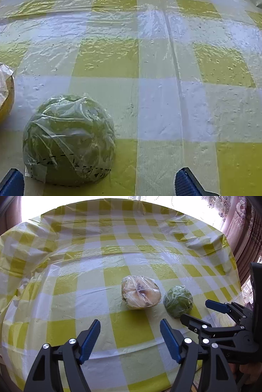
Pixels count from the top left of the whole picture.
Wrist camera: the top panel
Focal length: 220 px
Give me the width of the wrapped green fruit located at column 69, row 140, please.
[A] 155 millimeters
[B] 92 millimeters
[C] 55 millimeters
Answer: [C] 55 millimeters
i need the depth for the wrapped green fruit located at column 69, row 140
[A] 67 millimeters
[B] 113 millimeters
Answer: [B] 113 millimeters
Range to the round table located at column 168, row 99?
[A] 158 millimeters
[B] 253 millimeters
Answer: [A] 158 millimeters
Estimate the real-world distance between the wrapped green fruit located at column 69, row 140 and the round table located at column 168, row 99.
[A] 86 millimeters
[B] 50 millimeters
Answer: [A] 86 millimeters
